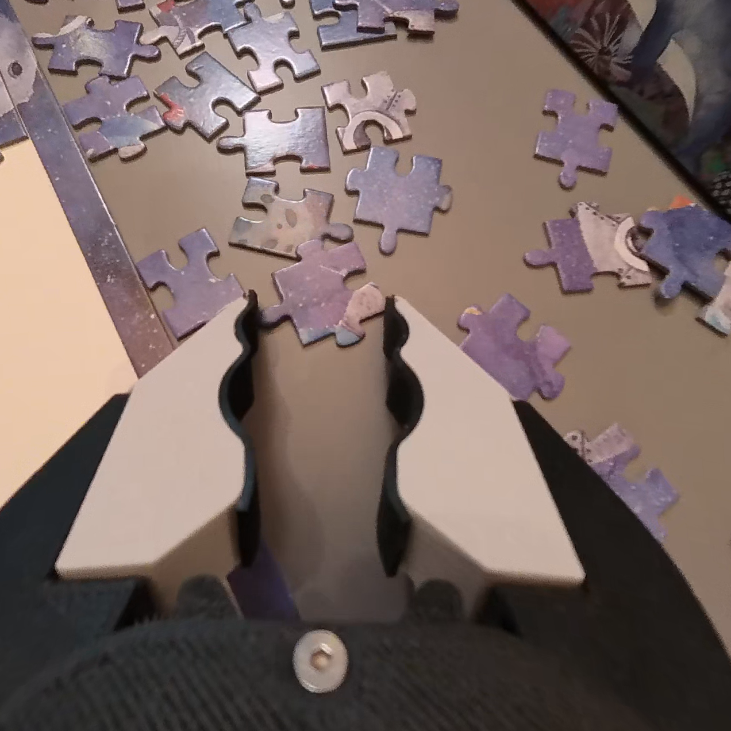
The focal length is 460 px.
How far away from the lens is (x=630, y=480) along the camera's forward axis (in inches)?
6.03

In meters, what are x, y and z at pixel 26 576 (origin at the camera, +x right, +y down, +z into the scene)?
(-0.046, 0.028, 0.059)

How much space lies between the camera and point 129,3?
17.0cm

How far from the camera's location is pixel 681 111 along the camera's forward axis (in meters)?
0.17

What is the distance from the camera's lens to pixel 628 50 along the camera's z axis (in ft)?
0.56

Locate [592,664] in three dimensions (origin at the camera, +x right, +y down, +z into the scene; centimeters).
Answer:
(2.5, 3.4, 5.8)

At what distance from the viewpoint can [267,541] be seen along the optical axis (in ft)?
0.45

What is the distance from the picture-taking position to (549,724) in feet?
0.16

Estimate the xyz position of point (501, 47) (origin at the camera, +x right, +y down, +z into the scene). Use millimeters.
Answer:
(53, -129, 185)

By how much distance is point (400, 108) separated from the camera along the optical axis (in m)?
0.17

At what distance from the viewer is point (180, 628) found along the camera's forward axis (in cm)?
5.2

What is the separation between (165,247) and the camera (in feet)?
0.50
